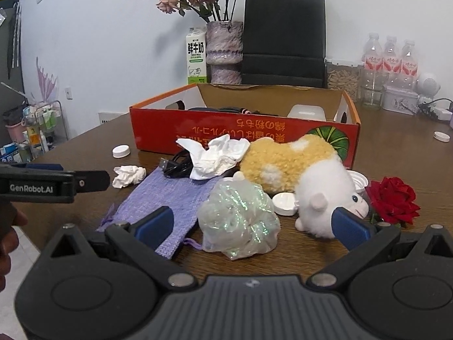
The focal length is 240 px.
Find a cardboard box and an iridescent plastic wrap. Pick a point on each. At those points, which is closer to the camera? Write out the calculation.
Cardboard box: at (159, 123), depth ~ 33.2 cm
Iridescent plastic wrap: at (239, 223), depth ~ 16.8 cm
Comparison: 16.8 < 33.2
Answer: iridescent plastic wrap
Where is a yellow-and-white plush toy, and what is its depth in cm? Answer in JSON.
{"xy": [308, 168], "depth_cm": 22.7}
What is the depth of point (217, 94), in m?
0.536
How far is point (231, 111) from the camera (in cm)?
52.2
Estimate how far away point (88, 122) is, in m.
1.337
